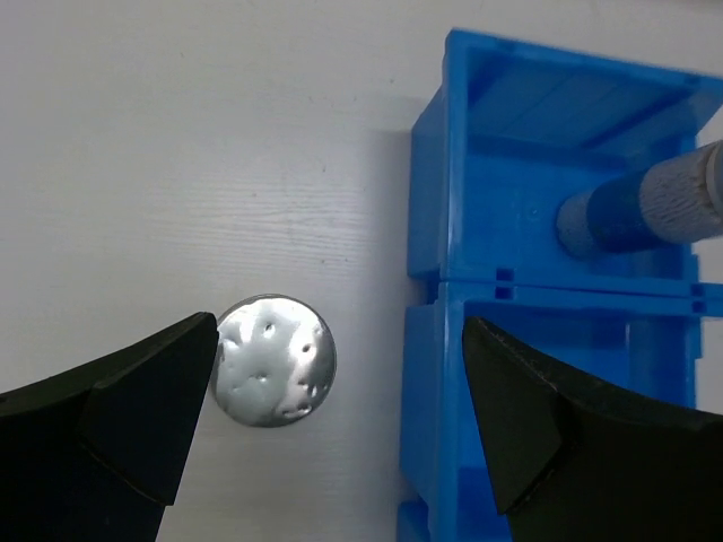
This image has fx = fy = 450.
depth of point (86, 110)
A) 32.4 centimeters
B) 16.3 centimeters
A
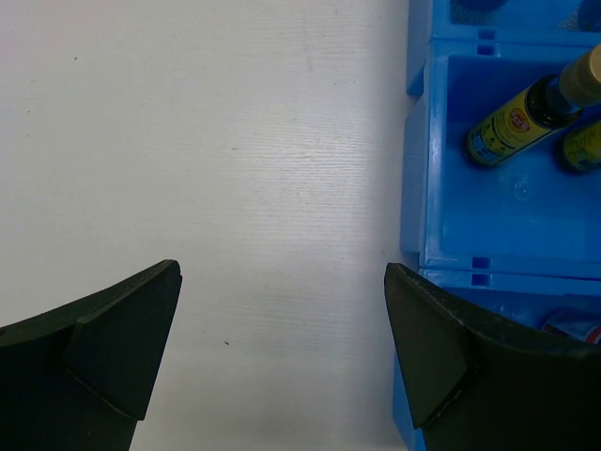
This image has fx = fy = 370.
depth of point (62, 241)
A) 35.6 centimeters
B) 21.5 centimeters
A
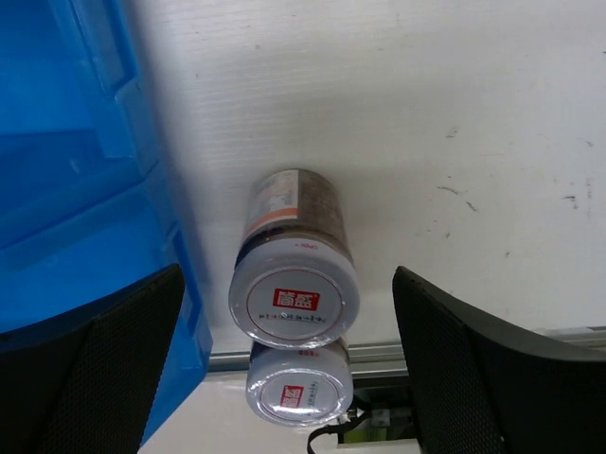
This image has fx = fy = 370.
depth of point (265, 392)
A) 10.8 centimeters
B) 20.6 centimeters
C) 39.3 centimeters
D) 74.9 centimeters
B
